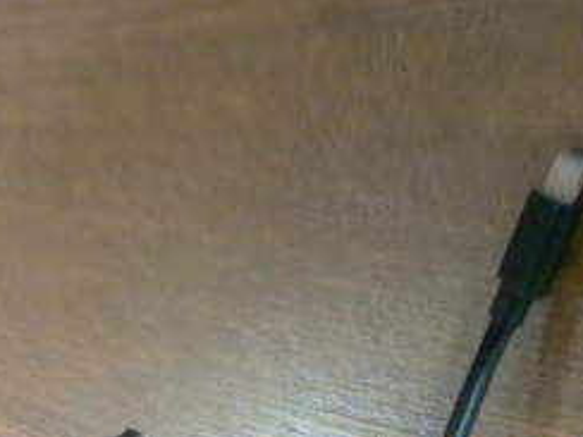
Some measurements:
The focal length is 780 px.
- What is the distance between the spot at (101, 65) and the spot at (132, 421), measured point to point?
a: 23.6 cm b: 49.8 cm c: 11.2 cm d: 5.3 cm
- c
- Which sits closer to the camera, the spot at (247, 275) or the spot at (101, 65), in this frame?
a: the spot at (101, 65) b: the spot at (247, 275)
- b
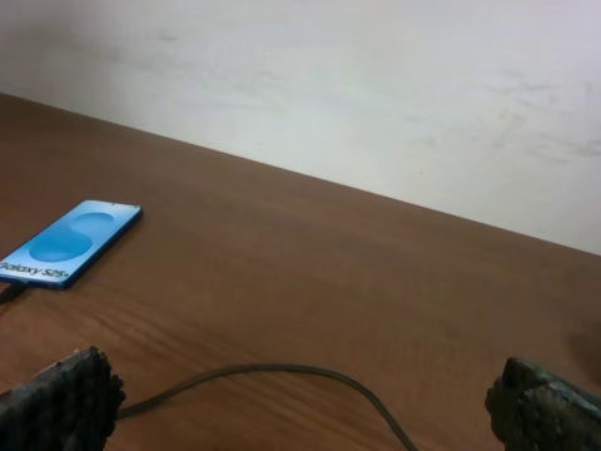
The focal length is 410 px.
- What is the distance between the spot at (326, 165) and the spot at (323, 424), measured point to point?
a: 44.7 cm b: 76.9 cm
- a
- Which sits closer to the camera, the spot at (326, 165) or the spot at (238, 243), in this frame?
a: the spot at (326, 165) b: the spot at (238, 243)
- b
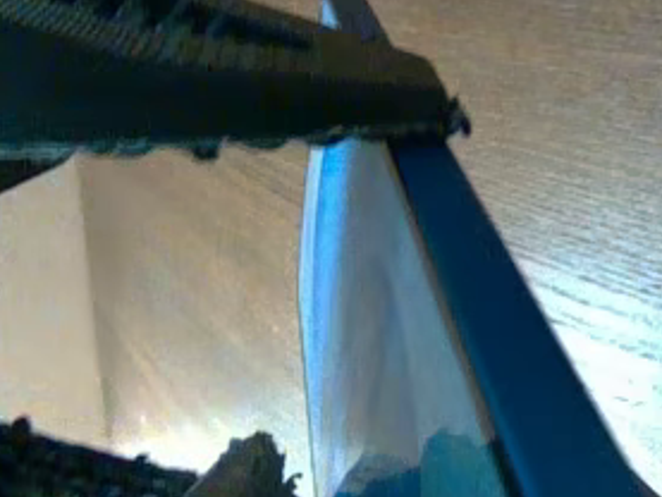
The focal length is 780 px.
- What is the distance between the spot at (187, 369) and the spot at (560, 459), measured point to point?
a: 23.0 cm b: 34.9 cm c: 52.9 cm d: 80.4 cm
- c
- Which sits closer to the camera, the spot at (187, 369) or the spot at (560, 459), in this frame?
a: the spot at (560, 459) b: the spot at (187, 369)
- a
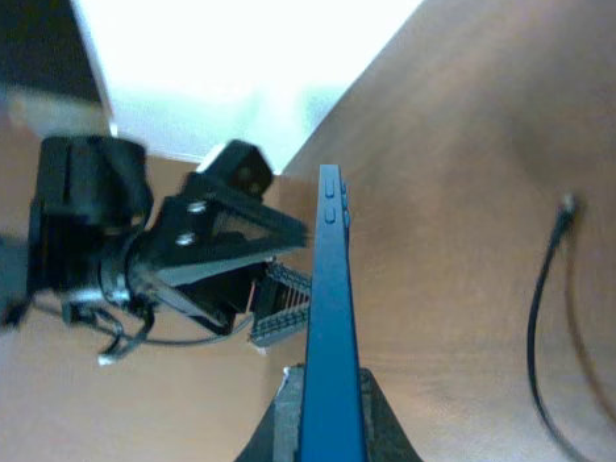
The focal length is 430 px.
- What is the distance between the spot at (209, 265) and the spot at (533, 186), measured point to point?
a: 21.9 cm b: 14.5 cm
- a
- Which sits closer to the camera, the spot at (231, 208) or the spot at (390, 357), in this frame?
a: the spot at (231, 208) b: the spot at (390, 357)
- a
